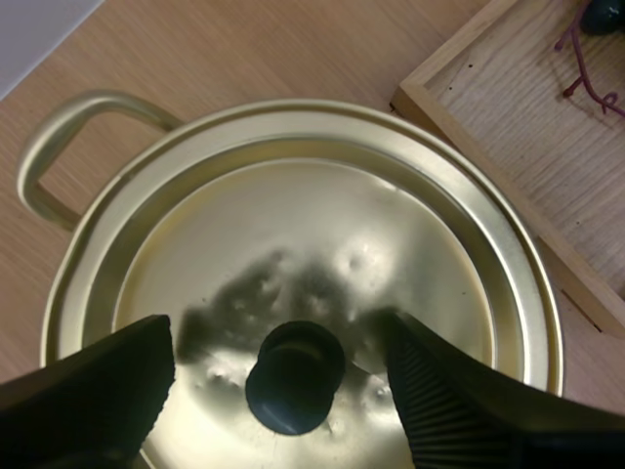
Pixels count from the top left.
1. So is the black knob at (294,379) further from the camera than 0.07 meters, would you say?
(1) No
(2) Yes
2
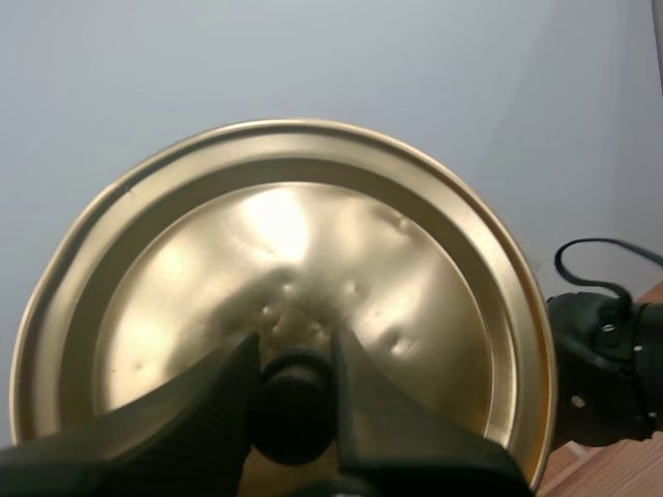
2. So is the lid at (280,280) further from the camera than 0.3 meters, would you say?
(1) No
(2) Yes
1
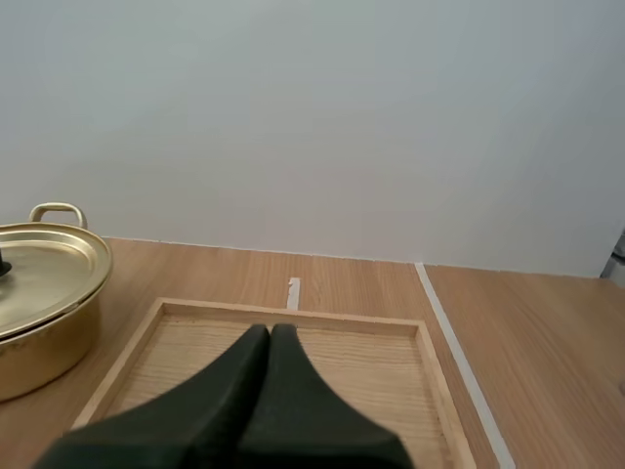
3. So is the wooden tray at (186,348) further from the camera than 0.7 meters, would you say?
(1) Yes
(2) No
2
